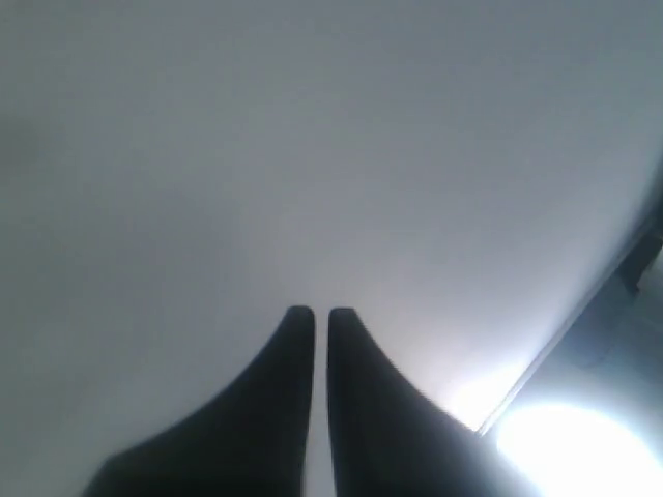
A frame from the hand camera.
nearer the camera? the surface at (68, 83) or the surface at (333, 270)
The surface at (68, 83) is closest.
Say whether the surface at (208, 280) sits closer to the lens than the surface at (152, 481) does.
no
please estimate depth for the surface at (230, 142)
Give it in inches.
That's 20 inches.
which one is more distant the surface at (448, 282) or the surface at (119, 285)
The more distant is the surface at (448, 282).
